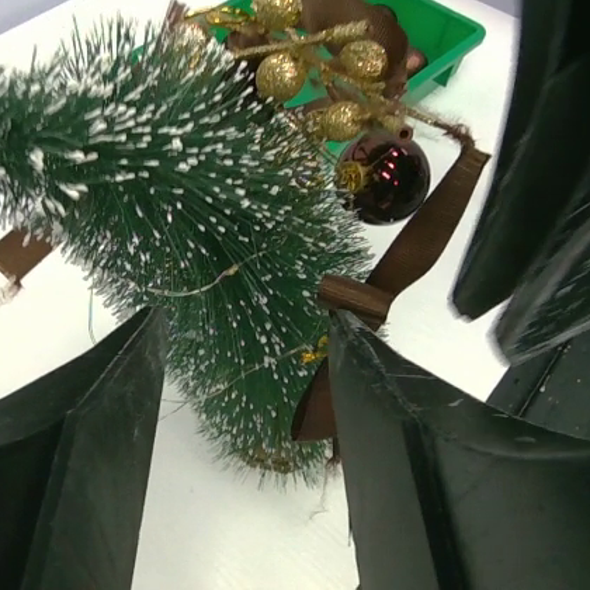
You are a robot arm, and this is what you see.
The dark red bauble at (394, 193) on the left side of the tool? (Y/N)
N.
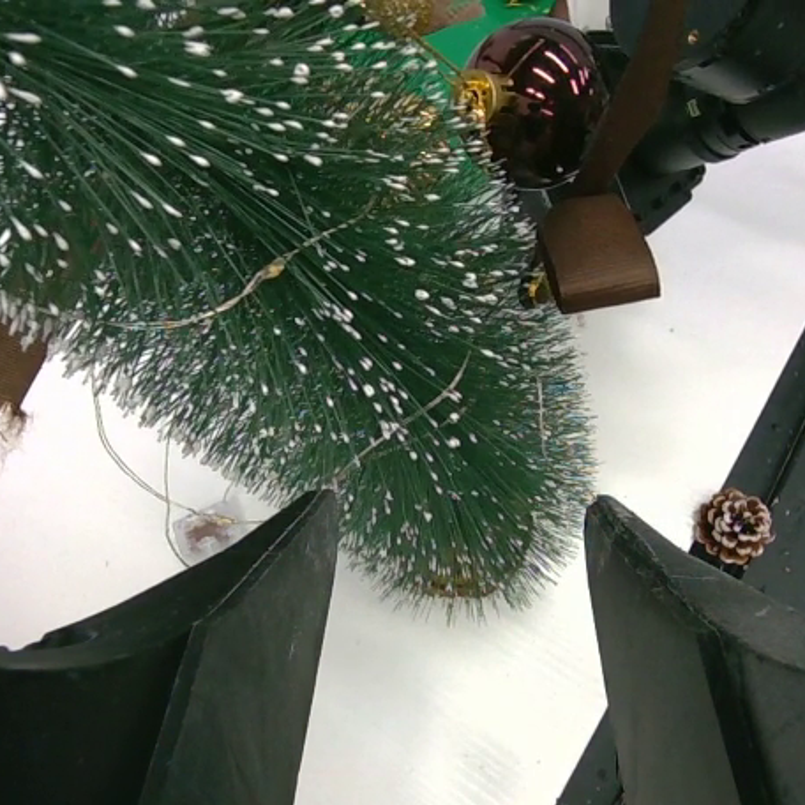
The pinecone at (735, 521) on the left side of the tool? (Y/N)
N.
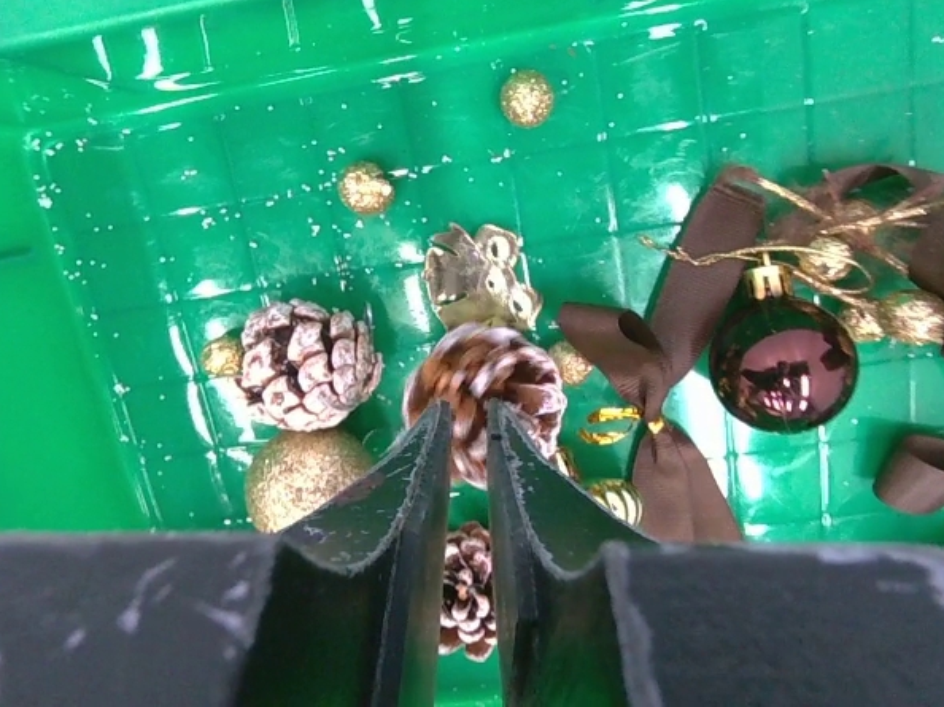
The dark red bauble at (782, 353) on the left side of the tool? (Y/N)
N.
